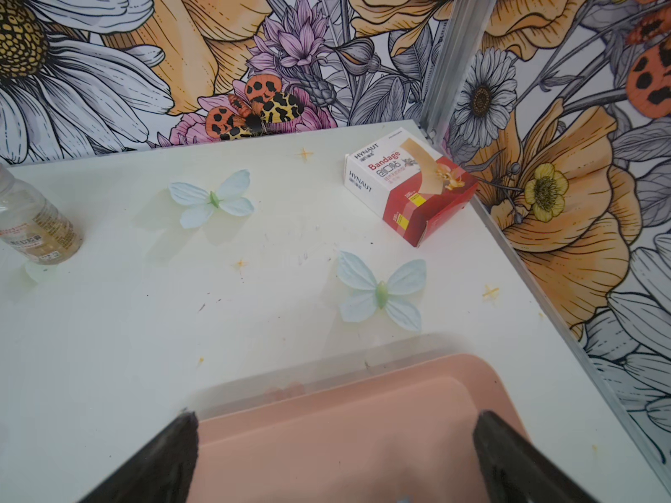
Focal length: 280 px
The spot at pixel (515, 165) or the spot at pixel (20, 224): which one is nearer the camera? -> the spot at pixel (20, 224)
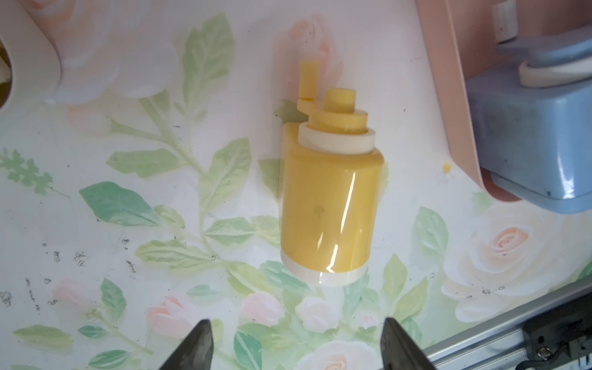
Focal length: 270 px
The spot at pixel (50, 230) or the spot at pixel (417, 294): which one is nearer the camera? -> the spot at pixel (50, 230)
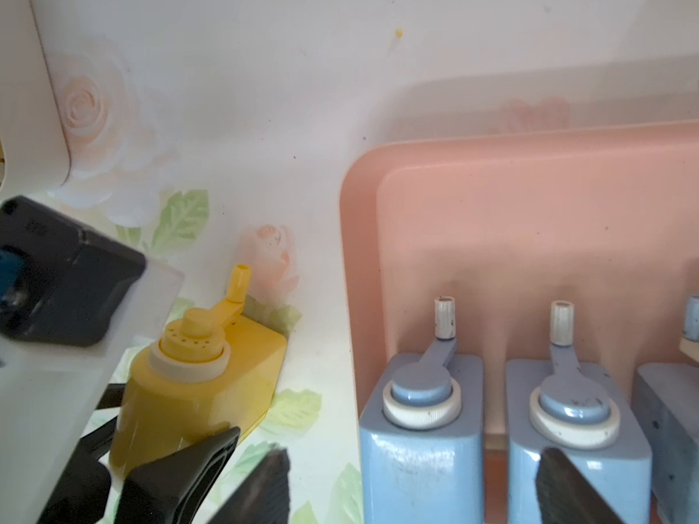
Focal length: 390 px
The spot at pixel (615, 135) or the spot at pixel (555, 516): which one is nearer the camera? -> the spot at pixel (555, 516)
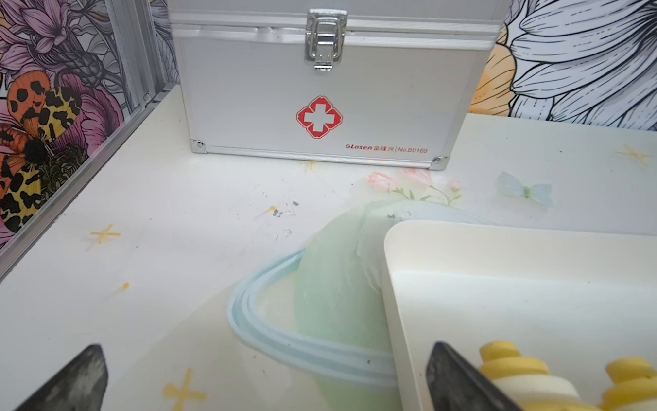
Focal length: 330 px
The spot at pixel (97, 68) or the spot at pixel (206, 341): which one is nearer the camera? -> the spot at pixel (206, 341)
